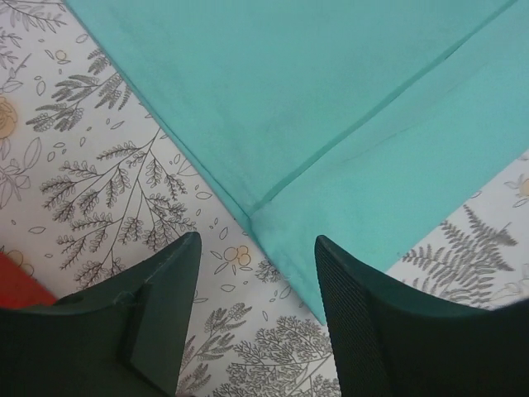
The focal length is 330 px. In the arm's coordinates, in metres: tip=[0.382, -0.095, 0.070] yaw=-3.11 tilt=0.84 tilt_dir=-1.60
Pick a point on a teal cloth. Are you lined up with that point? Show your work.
Teal cloth: at (348, 120)
Spot straight below the gripper: (249, 225)
Gap right in the image ≈ 0.064 m
Gap up in the image ≈ 0.069 m
Image right, in the arm's axes = (cos(yaw), sin(yaw)) = (cos(-3.11), sin(-3.11)) = (-1.000, -0.032)
Image up, in the arm's axes = (-sin(yaw), cos(yaw)) = (0.032, -1.000)
Move = gap right × image right + gap up × image up = 0.064 × (-1.000, -0.032) + 0.069 × (0.032, -1.000) = (-0.062, -0.071) m
New position = tip + move = (0.382, -0.095) + (-0.062, -0.071) = (0.320, -0.166) m
Distance to move = √((-0.062)² + (-0.071)²) = 0.094 m
Lined up (within 0.02 m)? 0.094 ≥ 0.02, so no
